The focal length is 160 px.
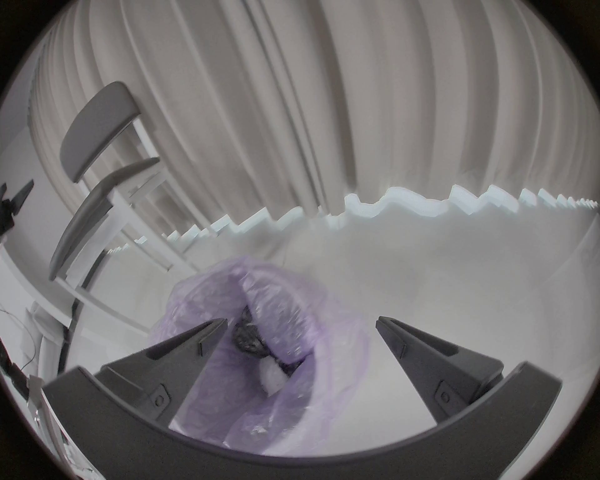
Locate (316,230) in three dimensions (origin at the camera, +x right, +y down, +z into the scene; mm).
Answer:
(60, -35, 559)

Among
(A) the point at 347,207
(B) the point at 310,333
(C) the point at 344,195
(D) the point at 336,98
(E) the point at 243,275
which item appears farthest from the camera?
(A) the point at 347,207

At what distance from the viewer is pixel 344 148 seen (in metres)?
0.439

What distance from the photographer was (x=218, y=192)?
569 mm

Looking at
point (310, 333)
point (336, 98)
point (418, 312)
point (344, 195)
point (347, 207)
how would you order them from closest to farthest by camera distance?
point (310, 333) < point (418, 312) < point (336, 98) < point (344, 195) < point (347, 207)

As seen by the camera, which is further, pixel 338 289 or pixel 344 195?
pixel 344 195

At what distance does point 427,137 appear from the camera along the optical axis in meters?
0.334

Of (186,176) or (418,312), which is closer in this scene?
(418,312)

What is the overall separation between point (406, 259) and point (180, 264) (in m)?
0.573

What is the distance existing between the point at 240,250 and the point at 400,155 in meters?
0.657

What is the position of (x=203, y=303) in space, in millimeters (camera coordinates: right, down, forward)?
(-137, 90, 202)

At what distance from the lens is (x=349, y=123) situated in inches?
14.38

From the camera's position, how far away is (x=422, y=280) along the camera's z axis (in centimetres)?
33.3

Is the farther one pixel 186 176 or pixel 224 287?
pixel 186 176

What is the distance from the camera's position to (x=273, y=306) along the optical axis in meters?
0.175

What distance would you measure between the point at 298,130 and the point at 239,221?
0.457 m

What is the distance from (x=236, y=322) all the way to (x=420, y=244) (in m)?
0.495

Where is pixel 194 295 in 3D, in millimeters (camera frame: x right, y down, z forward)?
(-150, 78, 200)

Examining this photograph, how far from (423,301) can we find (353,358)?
294 mm

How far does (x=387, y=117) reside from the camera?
334 millimetres

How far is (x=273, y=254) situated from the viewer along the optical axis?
54.4cm

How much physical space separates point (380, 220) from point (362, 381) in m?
0.455

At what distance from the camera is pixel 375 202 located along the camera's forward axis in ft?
1.728
